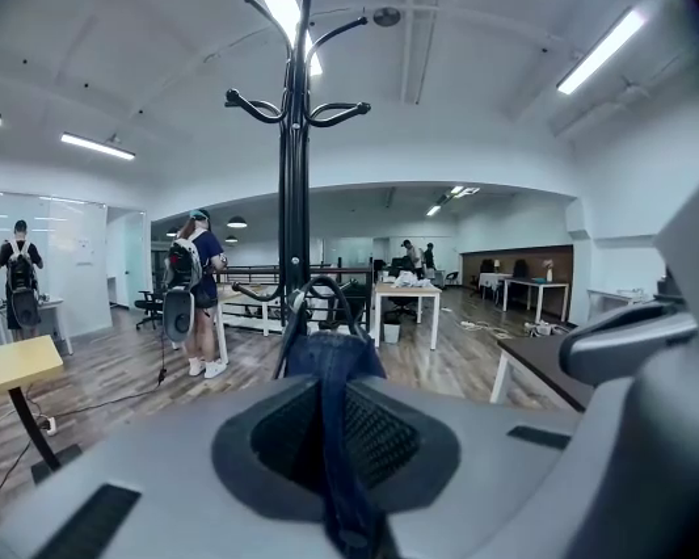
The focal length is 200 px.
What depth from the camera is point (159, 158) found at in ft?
7.786

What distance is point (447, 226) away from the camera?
15.360 feet

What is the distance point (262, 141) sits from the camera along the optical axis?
2.370 m

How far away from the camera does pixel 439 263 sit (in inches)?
192.25

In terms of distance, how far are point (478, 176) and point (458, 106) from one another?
1050 millimetres

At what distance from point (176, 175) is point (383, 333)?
173.64 inches

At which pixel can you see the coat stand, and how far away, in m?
[294, 133], 0.288 m

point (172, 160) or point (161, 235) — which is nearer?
point (172, 160)

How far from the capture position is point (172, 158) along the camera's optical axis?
2.420 meters

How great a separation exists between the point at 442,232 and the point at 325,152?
3.586m

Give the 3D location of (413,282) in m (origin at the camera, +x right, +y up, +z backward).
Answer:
(0.825, -0.044, -2.510)

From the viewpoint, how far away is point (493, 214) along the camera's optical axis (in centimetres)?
428.5

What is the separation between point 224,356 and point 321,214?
3.647 meters

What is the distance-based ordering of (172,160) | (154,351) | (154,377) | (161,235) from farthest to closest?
(161,235) → (172,160) → (154,351) → (154,377)

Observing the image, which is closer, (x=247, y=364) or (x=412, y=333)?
(x=247, y=364)

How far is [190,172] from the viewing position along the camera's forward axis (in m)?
2.515

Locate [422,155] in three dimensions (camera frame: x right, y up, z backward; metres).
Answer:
(0.958, 1.548, -2.203)

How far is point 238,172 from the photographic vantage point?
2513 millimetres
